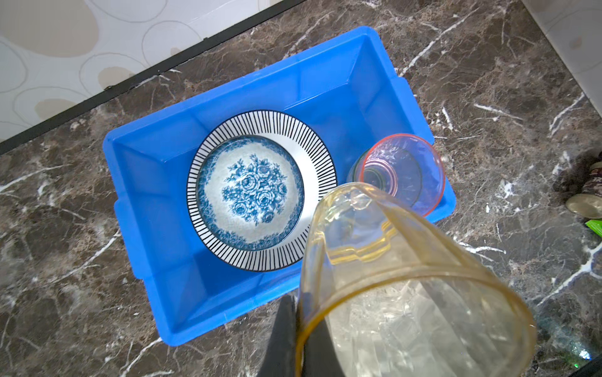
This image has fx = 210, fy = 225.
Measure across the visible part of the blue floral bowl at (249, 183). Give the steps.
Real size ~ 11.7 cm
Edges: (248, 135), (252, 250)
Size in pixels = sqrt((252 - 248)**2 + (250 - 135)**2) = 115 px
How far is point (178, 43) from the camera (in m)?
0.378
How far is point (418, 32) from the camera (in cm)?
37.6
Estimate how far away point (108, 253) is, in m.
0.331
